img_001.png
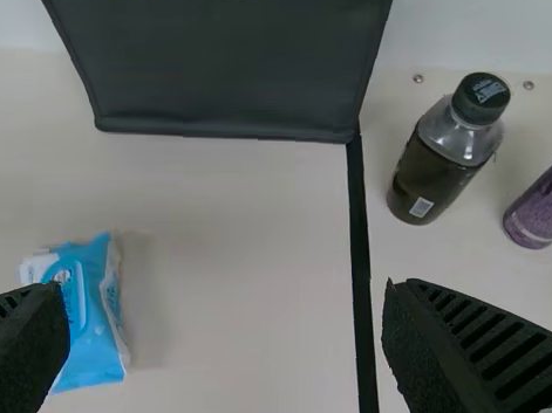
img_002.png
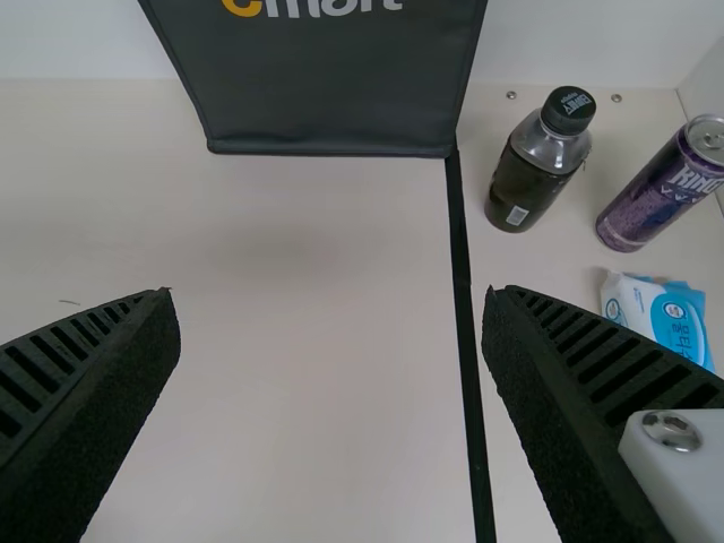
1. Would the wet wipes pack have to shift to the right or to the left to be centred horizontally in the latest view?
left
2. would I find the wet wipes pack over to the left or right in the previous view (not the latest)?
left
